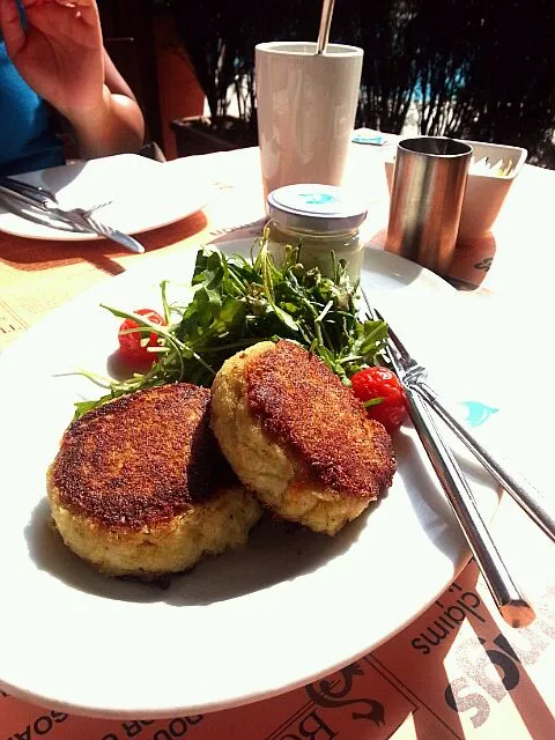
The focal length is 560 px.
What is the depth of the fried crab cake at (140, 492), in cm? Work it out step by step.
Endpoints: (55, 527), (222, 455)
True span ~ 6.6 cm
Span in the image = sqrt((222 - 55)**2 + (527 - 455)**2) = 182 px
Depth = focal length * true span / span in the image = 560 * 6.6 / 182 = 20.3 cm
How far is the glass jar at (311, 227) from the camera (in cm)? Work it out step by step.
Endpoints: (268, 212), (368, 212)
True span ~ 5.7 cm
Span in the image = 368 - 268 = 100 px
Depth = focal length * true span / span in the image = 560 * 5.7 / 100 = 31.9 cm
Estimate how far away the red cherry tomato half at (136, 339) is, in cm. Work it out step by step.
Endpoints: (141, 308), (141, 367)
True span ~ 3.1 cm
Span in the image = 367 - 308 = 59 px
Depth = focal length * true span / span in the image = 560 * 3.1 / 59 = 29.4 cm
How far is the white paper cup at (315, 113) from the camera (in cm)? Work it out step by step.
Endpoints: (265, 43), (265, 202)
True span ~ 11.5 cm
Span in the image = 202 - 43 = 159 px
Depth = focal length * true span / span in the image = 560 * 11.5 / 159 = 40.5 cm
